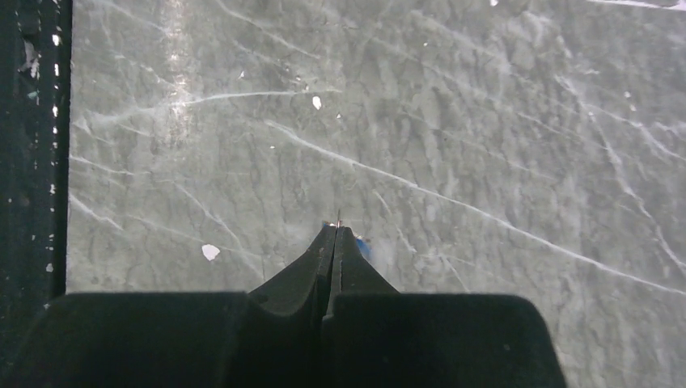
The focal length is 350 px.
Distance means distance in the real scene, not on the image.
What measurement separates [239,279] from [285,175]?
0.065 m

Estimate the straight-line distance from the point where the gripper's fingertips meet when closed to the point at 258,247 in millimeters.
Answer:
72

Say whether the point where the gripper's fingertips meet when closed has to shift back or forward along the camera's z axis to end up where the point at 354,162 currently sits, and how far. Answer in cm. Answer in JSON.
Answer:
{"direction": "forward", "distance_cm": 6.6}

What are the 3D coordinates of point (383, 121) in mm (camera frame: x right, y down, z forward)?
(22, -44, 220)

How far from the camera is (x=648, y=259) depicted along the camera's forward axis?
0.251m

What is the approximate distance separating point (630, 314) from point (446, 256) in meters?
0.147

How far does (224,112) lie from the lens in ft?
0.665

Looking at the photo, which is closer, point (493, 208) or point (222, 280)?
point (222, 280)

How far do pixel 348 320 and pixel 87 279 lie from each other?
21.1cm

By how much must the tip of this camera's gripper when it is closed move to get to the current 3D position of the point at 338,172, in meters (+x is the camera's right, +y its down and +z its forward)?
(-0.001, -0.031, 0.064)

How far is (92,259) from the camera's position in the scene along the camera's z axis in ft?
0.612

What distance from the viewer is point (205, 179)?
7.84 inches

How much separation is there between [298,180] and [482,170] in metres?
0.120

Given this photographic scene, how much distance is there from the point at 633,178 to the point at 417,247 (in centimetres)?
17.4

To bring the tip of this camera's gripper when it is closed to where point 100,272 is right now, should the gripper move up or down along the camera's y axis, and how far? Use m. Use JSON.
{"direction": "down", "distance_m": 0.025}

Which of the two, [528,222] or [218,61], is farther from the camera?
[528,222]

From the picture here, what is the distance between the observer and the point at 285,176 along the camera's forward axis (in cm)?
20.7

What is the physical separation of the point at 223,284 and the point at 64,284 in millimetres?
81

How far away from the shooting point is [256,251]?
0.202m

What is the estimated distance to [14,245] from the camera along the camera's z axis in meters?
0.179

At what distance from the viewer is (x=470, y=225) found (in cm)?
22.7

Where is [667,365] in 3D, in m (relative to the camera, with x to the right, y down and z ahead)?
(0.228, 0.125, 0.250)

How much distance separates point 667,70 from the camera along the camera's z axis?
262 mm

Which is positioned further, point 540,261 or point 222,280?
point 540,261

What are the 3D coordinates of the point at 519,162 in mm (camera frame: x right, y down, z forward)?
(115, -20, 236)
